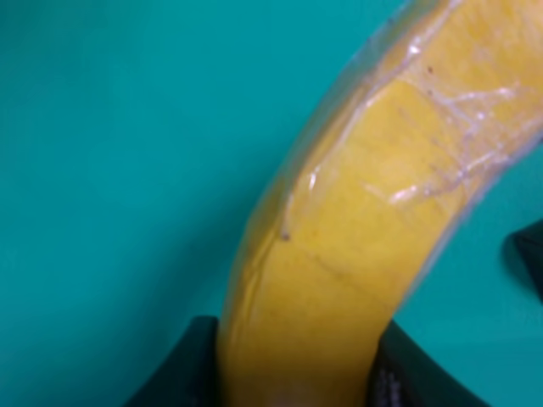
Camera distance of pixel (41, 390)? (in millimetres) It's 269mm away.
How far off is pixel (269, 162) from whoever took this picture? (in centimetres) The camera is 26.4cm from pixel (269, 162).
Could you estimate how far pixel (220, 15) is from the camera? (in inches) Looks like 9.7in.
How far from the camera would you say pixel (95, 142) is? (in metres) It's about 0.249m away.
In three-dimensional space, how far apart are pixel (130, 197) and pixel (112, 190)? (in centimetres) Roughly 0.9cm.
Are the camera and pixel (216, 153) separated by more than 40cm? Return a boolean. False
